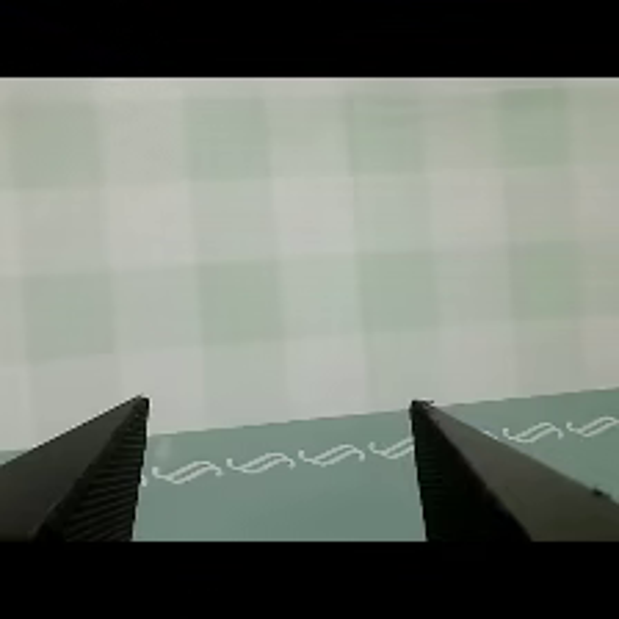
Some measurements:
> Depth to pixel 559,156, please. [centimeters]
34.3
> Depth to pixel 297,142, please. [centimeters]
32.2
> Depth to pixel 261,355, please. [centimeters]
31.8
